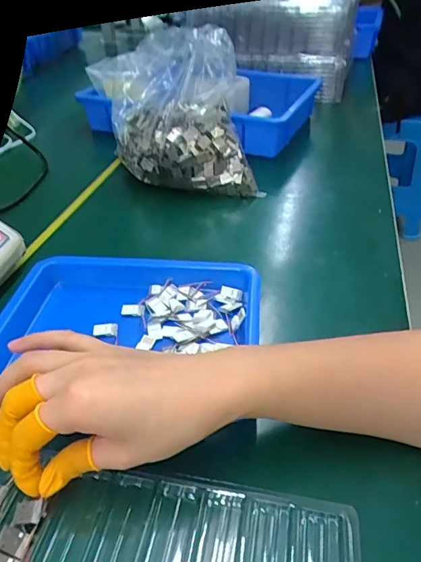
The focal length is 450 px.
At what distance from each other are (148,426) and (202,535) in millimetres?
81

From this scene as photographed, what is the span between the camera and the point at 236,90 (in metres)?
0.75

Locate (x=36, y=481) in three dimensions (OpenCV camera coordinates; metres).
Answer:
(-0.100, 0.114, 0.254)

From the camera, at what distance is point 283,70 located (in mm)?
860

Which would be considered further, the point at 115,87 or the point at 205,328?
the point at 115,87

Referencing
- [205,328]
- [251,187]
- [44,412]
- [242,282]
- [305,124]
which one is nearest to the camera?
[44,412]

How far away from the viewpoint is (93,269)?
1.430 ft

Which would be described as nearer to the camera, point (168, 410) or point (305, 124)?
point (168, 410)

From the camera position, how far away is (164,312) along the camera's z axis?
15.68 inches

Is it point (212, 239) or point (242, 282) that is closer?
point (242, 282)

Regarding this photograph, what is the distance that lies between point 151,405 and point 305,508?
11.4 centimetres

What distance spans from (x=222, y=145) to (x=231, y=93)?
235 millimetres

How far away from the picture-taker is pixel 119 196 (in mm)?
637

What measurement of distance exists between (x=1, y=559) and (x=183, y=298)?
0.23 metres

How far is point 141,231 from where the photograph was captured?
666 millimetres

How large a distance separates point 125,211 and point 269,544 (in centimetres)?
49.3

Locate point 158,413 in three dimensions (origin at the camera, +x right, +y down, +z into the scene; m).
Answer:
(-0.028, 0.071, 0.239)

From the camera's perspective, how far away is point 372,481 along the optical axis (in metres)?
0.28

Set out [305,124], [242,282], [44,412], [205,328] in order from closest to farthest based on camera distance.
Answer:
[44,412]
[205,328]
[242,282]
[305,124]

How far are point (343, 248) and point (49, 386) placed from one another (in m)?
0.34

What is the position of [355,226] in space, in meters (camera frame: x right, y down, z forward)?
(0.168, -0.063, 0.517)

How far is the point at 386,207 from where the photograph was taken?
55.0 cm

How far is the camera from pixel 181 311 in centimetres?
40.1
